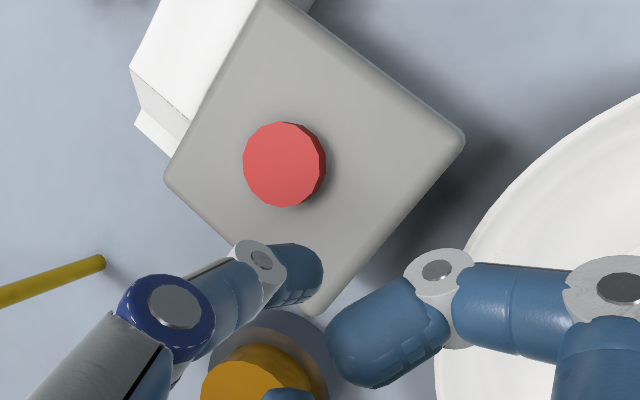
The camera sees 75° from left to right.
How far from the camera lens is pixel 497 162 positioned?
25.6 cm

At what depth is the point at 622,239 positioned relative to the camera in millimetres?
230

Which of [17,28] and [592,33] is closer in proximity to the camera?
[592,33]

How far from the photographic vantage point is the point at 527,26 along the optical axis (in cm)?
23.9

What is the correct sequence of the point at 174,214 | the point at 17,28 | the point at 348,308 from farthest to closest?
the point at 17,28, the point at 174,214, the point at 348,308

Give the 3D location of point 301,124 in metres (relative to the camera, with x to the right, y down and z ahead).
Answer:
(-0.010, -0.039, 0.217)

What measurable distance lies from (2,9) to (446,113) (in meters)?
0.40

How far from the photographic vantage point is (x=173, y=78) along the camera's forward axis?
25.8 cm

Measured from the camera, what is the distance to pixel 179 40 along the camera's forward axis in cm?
25.2

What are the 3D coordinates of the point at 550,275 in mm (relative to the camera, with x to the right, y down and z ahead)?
(42, 14, 77)

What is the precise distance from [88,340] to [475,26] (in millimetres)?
255

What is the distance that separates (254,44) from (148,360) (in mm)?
186

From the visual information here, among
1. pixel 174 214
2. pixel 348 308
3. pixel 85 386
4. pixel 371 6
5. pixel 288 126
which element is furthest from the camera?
pixel 174 214

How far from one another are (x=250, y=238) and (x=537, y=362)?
0.604 feet

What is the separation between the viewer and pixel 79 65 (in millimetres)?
360

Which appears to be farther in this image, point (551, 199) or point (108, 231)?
point (108, 231)

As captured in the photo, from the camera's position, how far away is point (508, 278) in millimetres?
81

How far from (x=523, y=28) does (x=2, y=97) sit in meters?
0.45

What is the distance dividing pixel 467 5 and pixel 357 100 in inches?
4.14

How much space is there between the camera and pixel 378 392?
0.31 m

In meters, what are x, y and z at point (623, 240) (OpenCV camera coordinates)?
(0.166, 0.022, 0.230)

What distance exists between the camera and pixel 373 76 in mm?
202

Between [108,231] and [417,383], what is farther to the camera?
[108,231]
